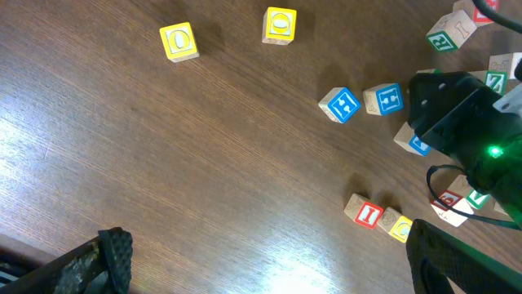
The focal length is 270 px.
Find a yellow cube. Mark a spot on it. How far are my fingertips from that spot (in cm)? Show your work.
Where the fingertips would meet: pixel (258, 241), depth ≈ 9.5 cm
Yellow cube: pixel (280, 17), depth ≈ 27.1 cm
Forward = object depth - fingertip depth = 27.1 - 9.5 = 17.6 cm
Right of the fingertips ≈ 2.0 cm
Down from the fingertips ≈ -16.7 cm
Total distance = sqrt(forward^2 + right^2 + down^2) = sqrt(17.6^2 + 2.0^2 + (-16.7)^2) = 24.3 cm
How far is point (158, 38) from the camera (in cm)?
28.8
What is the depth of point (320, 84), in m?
0.32
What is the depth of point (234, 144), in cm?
32.1
